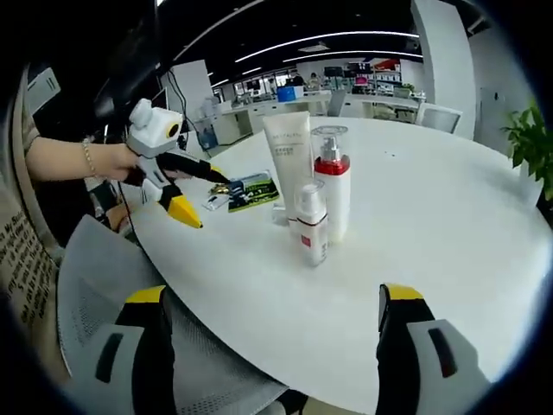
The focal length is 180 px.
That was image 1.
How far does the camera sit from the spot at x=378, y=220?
about 276 millimetres
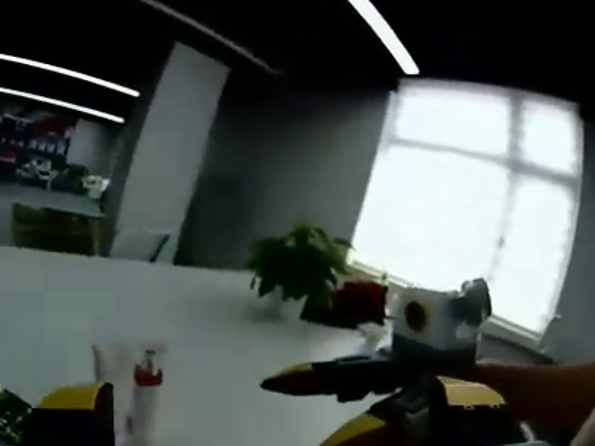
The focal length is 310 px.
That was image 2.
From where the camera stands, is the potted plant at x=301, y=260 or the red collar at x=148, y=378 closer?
the red collar
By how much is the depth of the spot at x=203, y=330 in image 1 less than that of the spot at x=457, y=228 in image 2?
1877 millimetres
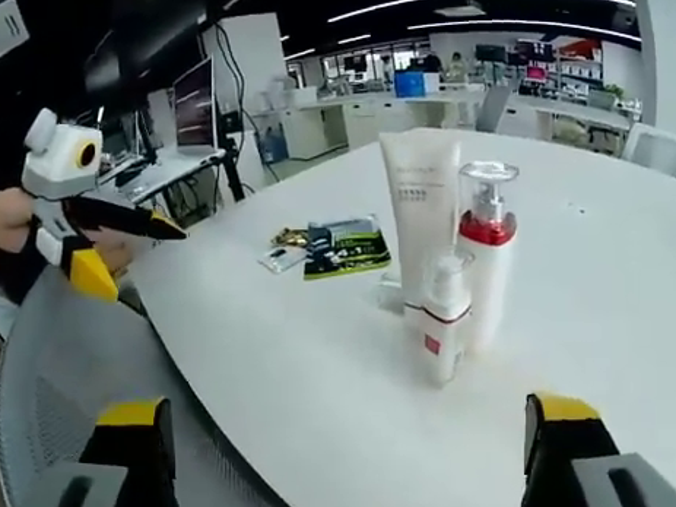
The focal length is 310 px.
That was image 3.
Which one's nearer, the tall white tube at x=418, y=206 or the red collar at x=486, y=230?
the red collar
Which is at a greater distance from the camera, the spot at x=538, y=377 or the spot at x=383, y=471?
the spot at x=538, y=377
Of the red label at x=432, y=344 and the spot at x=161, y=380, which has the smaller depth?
the red label at x=432, y=344
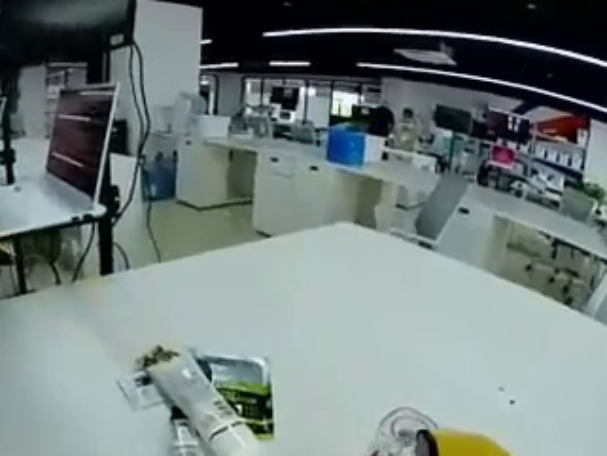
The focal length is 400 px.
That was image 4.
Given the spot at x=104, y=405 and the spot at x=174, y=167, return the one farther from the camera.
the spot at x=174, y=167
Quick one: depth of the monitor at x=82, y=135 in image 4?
about 707 millimetres
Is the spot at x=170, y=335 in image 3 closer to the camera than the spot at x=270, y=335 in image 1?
no
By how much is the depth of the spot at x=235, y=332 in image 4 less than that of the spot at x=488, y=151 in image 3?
193 millimetres
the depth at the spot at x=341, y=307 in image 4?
about 734 millimetres
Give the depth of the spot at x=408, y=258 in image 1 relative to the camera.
about 201 millimetres
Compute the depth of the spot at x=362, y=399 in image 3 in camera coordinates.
about 237 millimetres
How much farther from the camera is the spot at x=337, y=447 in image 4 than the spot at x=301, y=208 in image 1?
203 millimetres
